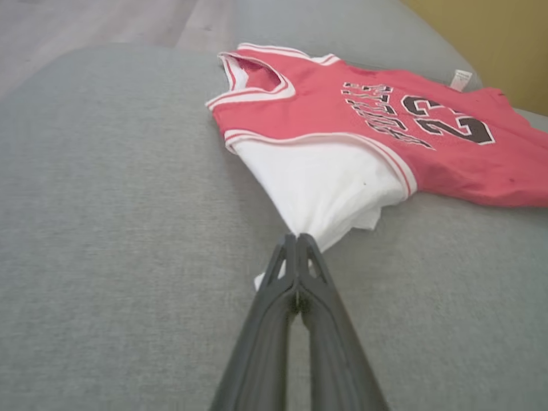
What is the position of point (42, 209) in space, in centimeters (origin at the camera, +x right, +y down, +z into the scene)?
(-14.6, 0.2, 18.1)

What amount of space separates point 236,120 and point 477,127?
0.27 meters

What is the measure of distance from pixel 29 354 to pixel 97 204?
0.09 meters

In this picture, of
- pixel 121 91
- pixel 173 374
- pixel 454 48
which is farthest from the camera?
pixel 454 48

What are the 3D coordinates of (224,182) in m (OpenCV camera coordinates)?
(-0.036, -0.017, 0.208)

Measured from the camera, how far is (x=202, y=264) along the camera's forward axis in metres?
0.17

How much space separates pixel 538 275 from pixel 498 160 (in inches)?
4.62

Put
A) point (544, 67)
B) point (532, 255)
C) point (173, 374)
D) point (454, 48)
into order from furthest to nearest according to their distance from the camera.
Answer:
1. point (454, 48)
2. point (544, 67)
3. point (532, 255)
4. point (173, 374)

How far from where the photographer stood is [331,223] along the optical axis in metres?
0.13

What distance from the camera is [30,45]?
0.99 metres

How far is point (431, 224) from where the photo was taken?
0.21m

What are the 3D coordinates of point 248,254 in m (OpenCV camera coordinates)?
(-0.016, 0.031, 0.176)

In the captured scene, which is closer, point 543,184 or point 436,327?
point 436,327

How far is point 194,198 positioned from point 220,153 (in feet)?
0.16

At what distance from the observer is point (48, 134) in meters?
0.23

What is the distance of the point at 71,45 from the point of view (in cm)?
101.6

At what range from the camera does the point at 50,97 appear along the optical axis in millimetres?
263

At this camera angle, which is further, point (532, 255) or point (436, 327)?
point (532, 255)

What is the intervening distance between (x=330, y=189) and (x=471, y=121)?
0.26m

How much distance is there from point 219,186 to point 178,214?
35 mm

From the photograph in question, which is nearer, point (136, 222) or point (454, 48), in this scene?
point (136, 222)

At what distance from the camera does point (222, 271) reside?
0.552ft

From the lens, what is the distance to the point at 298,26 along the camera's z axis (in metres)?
0.53
